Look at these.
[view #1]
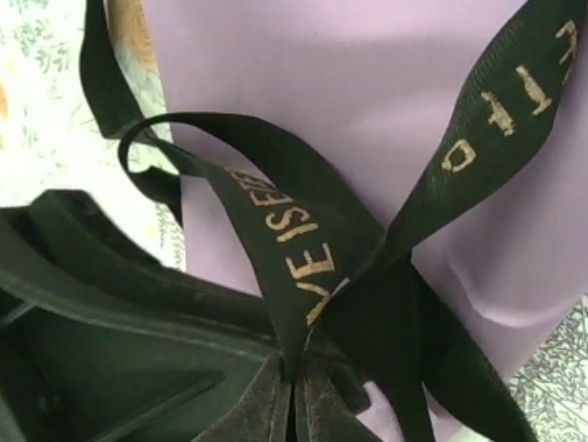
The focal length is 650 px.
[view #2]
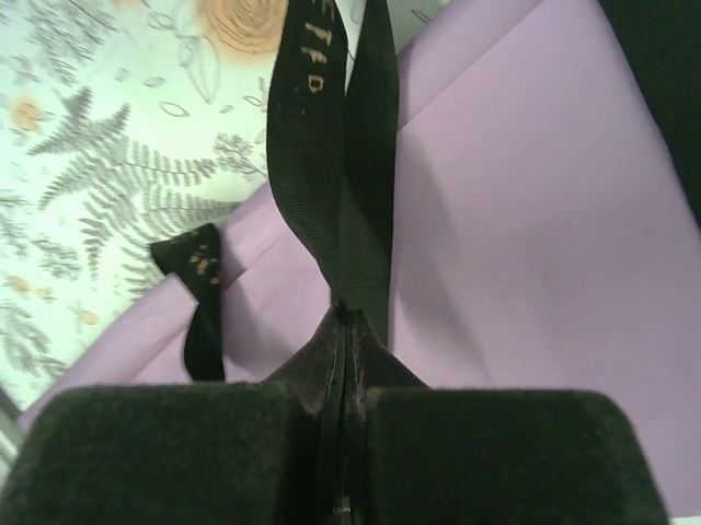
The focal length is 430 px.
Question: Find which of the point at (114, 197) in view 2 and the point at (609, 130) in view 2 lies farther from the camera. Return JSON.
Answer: {"answer": "point at (114, 197) in view 2"}

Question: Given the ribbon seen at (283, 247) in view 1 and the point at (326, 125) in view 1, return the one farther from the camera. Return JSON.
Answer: {"answer": "point at (326, 125) in view 1"}

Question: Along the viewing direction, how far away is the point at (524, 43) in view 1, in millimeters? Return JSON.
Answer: {"answer_mm": 146}

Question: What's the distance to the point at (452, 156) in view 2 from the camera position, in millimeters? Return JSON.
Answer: {"answer_mm": 151}

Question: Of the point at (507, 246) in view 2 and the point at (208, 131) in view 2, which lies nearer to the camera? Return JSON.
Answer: {"answer": "point at (507, 246) in view 2"}

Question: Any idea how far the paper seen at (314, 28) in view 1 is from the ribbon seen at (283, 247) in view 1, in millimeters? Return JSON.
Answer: {"answer_mm": 104}

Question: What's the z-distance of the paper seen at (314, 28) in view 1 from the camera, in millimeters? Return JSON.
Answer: {"answer_mm": 234}

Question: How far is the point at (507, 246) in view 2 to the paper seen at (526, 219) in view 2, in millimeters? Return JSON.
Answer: {"answer_mm": 12}

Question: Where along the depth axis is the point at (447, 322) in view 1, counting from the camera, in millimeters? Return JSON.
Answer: {"answer_mm": 188}

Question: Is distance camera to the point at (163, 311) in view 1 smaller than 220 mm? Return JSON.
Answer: {"answer": true}

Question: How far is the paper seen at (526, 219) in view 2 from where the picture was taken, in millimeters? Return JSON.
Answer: {"answer_mm": 155}

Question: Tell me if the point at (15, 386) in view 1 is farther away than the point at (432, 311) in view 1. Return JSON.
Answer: {"answer": false}

